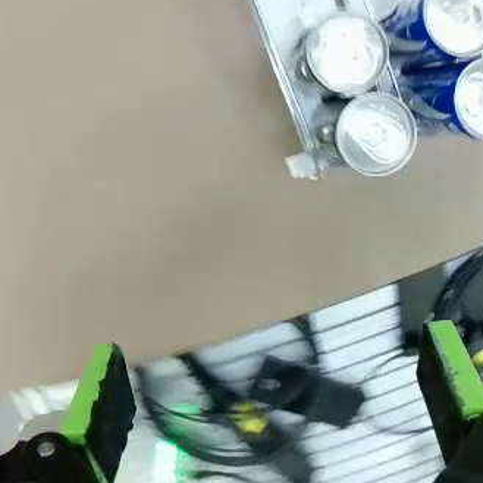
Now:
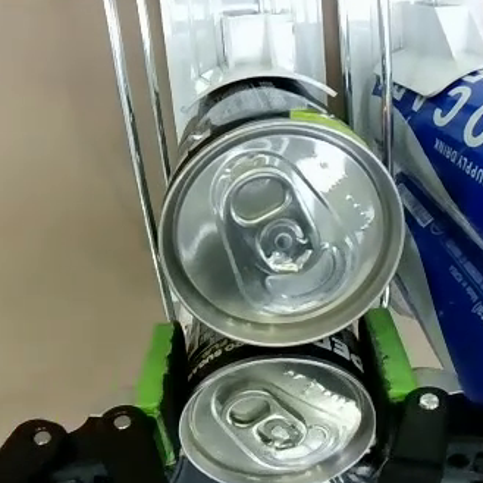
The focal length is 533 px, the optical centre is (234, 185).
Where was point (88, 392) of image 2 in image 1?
[260, 266]
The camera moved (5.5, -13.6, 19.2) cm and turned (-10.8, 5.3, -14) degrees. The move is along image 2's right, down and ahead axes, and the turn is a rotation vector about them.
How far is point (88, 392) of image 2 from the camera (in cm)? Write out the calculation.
In image 1: (260, 266)
Lens distortion: too large to triangulate
Estimated depth ≈ 28.0 cm
